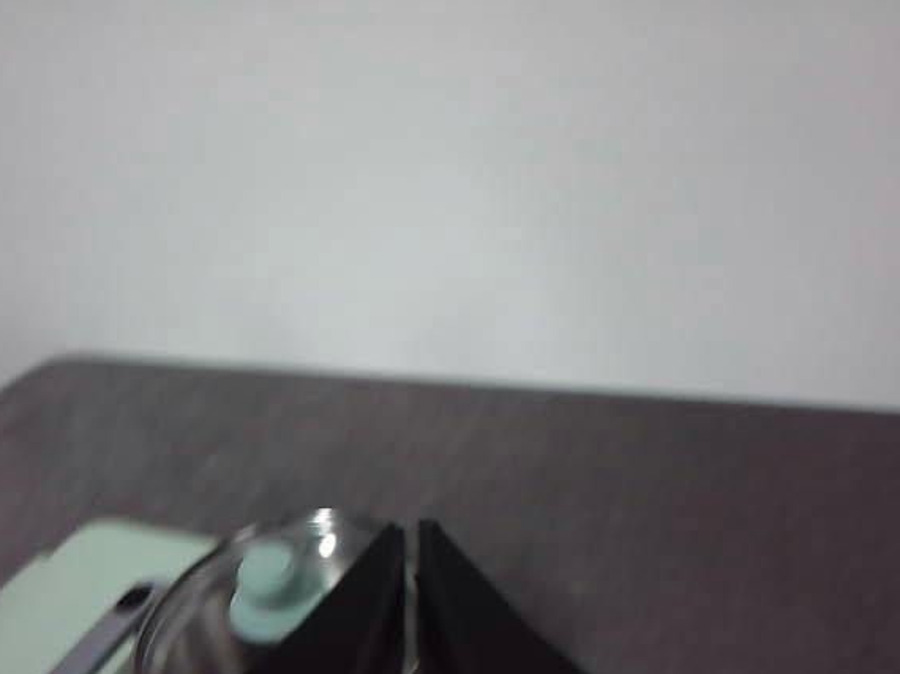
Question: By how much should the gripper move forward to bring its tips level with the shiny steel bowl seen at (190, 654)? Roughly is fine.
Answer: 21 cm

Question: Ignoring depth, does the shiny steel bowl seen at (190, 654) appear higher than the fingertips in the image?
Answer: No

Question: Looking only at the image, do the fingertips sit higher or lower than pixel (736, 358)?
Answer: Lower

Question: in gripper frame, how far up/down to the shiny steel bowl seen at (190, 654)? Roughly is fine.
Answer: 21 cm down

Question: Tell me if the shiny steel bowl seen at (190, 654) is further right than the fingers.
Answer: No

